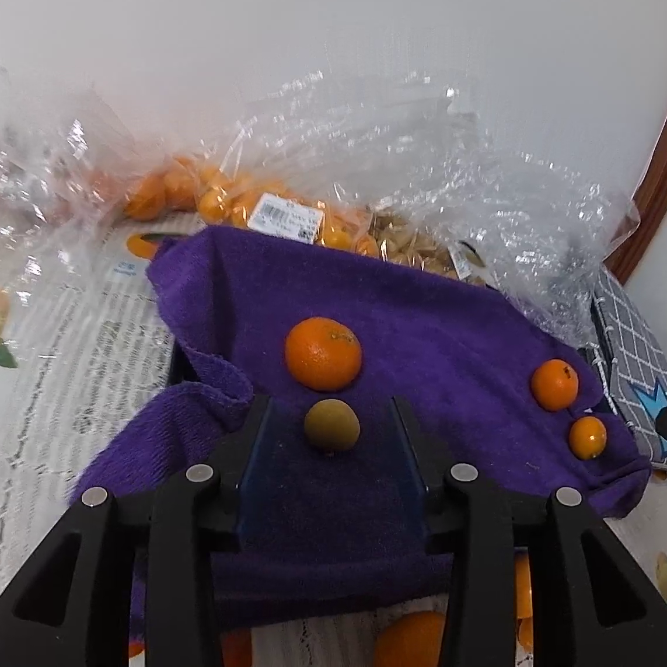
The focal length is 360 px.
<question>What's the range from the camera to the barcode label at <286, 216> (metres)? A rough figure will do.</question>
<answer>Depth: 0.30 m.</answer>
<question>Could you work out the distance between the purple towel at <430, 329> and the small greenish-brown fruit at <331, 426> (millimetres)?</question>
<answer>About 148 mm apart.</answer>
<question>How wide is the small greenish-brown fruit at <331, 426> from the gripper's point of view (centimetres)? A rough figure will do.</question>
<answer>It measures about 3 cm.</answer>
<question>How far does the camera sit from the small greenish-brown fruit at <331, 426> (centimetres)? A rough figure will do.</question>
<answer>About 16 cm.</answer>
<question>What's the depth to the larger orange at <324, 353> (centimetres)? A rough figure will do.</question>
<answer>18 cm from the camera.</answer>
